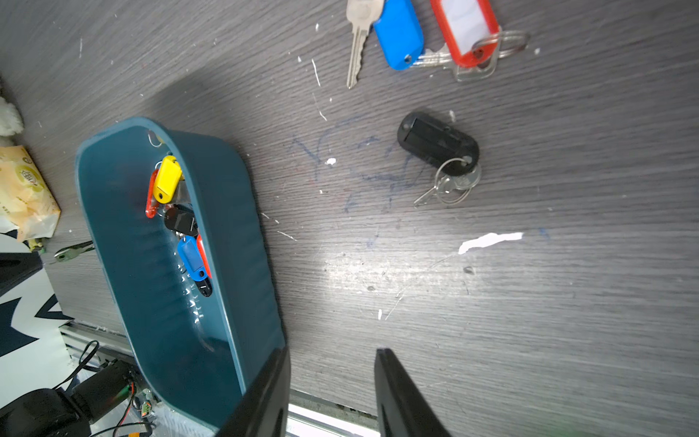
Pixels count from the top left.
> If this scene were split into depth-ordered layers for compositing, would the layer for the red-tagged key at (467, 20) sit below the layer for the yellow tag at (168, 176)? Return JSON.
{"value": "no"}
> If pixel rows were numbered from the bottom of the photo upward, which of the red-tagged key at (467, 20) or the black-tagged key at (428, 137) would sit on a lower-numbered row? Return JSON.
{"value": "the black-tagged key"}
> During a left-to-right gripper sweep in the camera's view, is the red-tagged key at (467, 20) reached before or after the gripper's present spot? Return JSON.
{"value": "after"}
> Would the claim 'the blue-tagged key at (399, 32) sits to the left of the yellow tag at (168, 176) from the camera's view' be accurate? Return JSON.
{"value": "no"}
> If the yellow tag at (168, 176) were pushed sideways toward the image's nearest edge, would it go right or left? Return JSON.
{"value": "left"}
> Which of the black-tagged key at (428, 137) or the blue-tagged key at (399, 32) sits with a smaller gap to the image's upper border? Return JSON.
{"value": "the blue-tagged key"}
